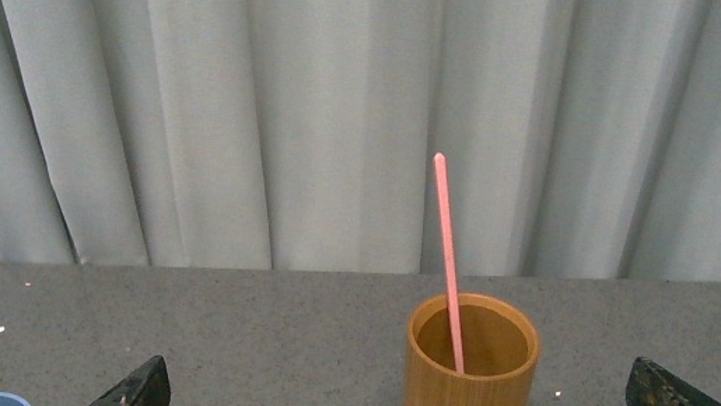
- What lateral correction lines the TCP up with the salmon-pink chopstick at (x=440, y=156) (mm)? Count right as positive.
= 54
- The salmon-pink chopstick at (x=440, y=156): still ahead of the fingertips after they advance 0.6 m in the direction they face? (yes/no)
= No.
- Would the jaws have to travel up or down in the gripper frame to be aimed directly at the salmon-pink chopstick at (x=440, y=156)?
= down
